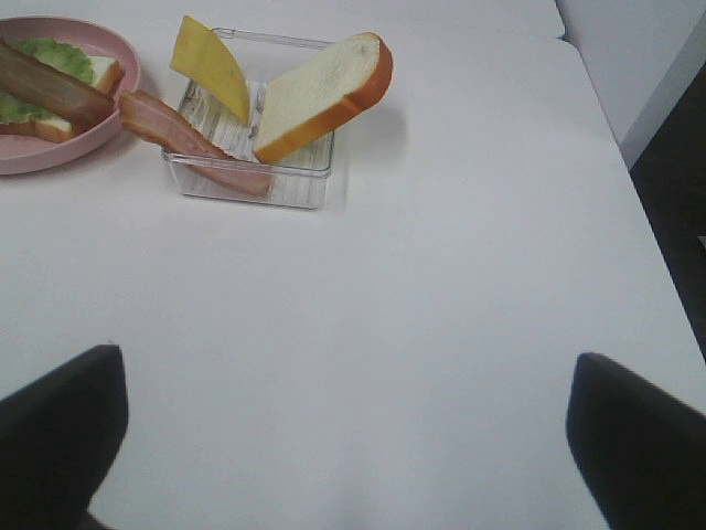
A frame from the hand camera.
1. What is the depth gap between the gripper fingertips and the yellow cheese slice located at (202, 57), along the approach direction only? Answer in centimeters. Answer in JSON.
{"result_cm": 42}
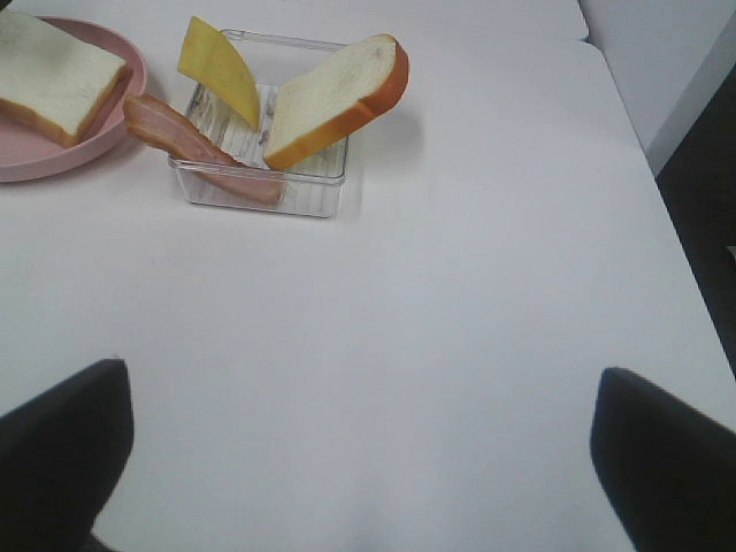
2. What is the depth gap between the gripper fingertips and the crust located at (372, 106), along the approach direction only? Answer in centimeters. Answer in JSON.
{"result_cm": 34}
